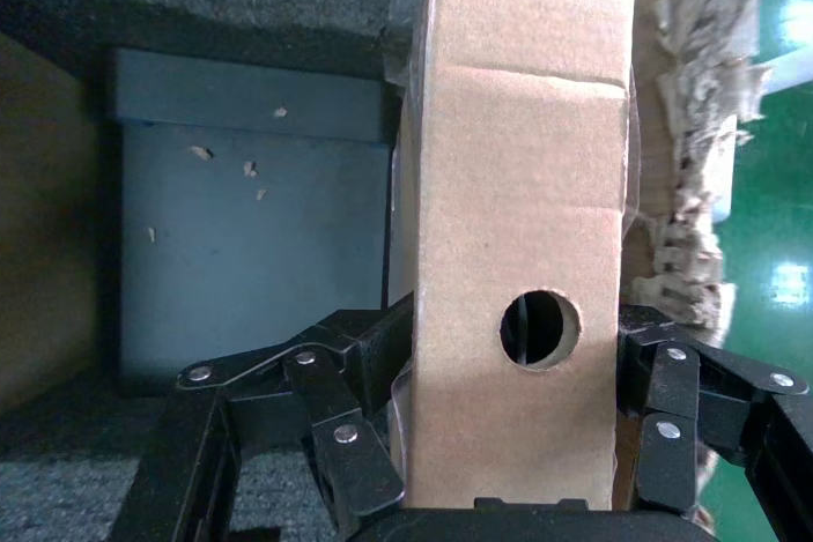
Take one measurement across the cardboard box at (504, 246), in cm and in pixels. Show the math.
Actual size ≈ 4.9 cm
Edge pixels: (418, 243), (619, 250)
Apparent size = √((619 - 418)² + (250 - 243)²) = 201 px
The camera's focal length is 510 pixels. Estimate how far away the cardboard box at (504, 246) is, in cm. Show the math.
Distance = focal length · actual size / apparent size = 510 · 4.9 / 201 = 12.4 cm
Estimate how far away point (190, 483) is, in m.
0.076
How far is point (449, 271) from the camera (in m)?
0.120
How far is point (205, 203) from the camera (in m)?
0.322
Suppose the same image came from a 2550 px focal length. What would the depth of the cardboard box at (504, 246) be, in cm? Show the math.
Distance = focal length · actual size / apparent size = 2550 · 4.9 / 201 = 62.2 cm
